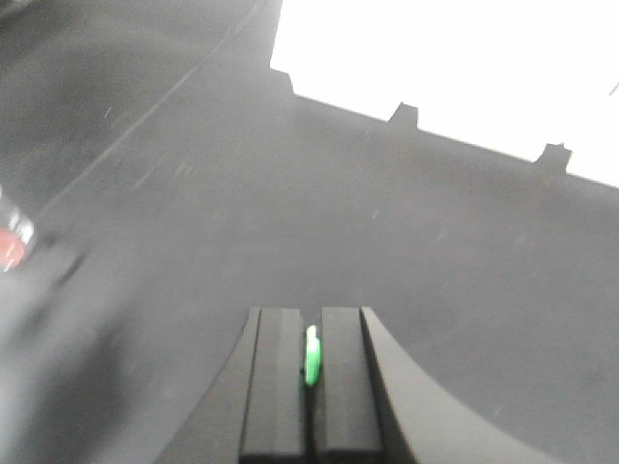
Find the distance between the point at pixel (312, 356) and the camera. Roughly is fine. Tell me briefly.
About 10 centimetres from the camera.

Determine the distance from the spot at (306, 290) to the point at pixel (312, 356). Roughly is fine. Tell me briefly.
About 34 centimetres apart.

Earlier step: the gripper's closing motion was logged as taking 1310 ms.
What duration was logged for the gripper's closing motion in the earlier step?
The logged duration of the closing motion was 1310 ms.

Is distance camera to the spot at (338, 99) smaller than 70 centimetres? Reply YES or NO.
YES.

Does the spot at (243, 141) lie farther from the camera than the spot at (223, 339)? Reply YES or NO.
YES.

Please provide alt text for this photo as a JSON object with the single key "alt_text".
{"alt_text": "A view from a gripper above a dark grey surface, with a small item visible at its fingers and a bright white area at the upper right."}

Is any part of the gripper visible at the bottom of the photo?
Yes, it is visible.

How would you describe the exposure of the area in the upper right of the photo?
Very bright and apparently overexposed.

